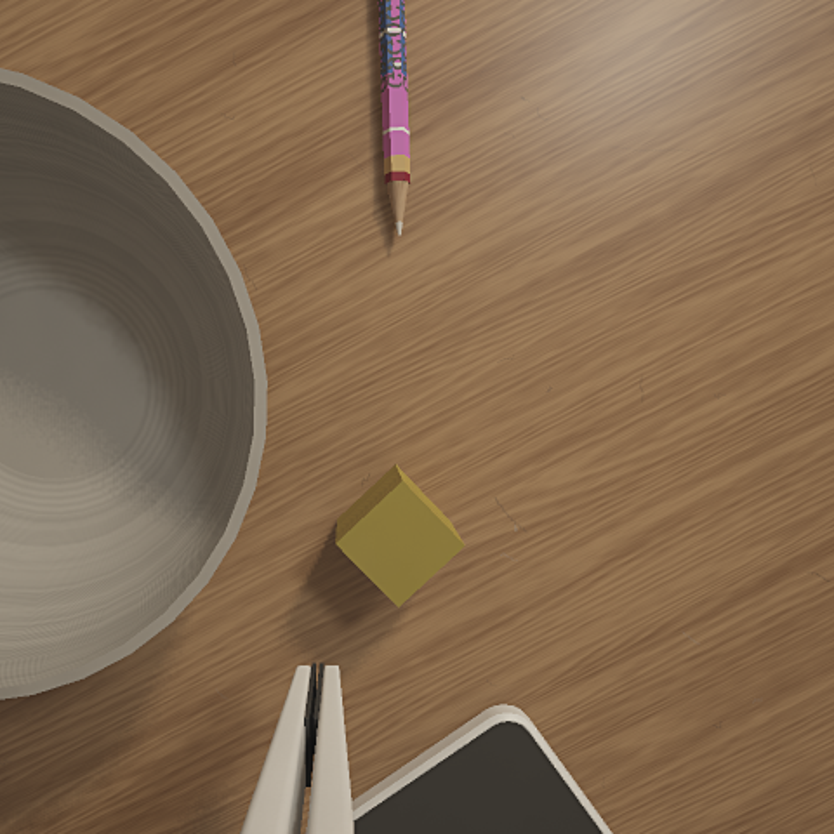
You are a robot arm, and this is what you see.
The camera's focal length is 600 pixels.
[INFO] the cube at (397, 536) left-right offset from the jaws: Right 22 mm
[INFO] the spot at (209, 534) left-right offset from the jaws: Left 30 mm
[INFO] the spot at (79, 365) left-right offset from the jaws: Left 78 mm
[INFO] the cube at (397, 536) depth along approach from the jaw tips: 23 mm
